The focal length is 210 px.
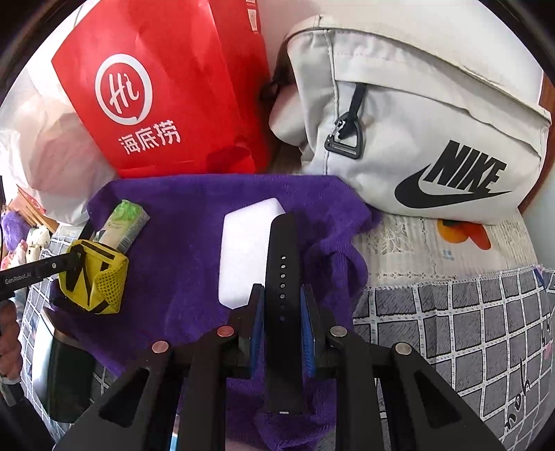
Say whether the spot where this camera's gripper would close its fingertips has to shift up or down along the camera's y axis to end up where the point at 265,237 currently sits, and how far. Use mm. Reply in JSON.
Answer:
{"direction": "up", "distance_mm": 36}

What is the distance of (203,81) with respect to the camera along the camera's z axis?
0.13m

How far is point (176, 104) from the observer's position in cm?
14.6

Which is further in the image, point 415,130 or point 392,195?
point 392,195

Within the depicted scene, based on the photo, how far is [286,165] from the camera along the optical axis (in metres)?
0.25

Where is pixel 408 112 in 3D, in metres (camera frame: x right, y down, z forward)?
(0.094, -0.091, 0.118)

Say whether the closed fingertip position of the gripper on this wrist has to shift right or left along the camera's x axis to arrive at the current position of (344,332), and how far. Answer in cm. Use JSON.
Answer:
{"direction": "right", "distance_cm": 2.3}

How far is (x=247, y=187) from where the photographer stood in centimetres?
19.6

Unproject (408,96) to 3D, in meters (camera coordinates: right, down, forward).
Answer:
(0.092, -0.102, 0.110)

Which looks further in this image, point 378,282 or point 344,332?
point 378,282

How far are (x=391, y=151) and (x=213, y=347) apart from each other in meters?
0.17

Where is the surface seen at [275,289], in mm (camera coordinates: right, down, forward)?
(-3, 30, 119)

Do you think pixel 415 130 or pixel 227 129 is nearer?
pixel 415 130

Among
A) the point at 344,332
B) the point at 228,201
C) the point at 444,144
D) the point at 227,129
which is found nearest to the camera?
the point at 344,332

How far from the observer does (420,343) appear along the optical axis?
12.6cm

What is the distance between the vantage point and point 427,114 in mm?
112

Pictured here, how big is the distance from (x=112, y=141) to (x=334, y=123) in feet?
0.84

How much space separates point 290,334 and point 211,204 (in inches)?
6.25

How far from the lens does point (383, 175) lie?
16.0cm

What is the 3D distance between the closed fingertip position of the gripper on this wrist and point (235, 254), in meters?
0.05

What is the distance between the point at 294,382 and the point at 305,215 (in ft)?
0.40

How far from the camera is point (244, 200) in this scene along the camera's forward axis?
0.20 meters

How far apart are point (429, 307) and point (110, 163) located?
1.369 feet

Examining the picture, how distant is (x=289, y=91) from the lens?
176 mm

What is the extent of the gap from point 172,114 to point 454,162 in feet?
0.82

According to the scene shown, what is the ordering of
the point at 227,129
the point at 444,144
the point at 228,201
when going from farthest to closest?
the point at 228,201, the point at 227,129, the point at 444,144

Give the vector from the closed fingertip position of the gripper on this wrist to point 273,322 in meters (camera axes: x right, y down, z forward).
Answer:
(-0.006, 0.009, -0.022)
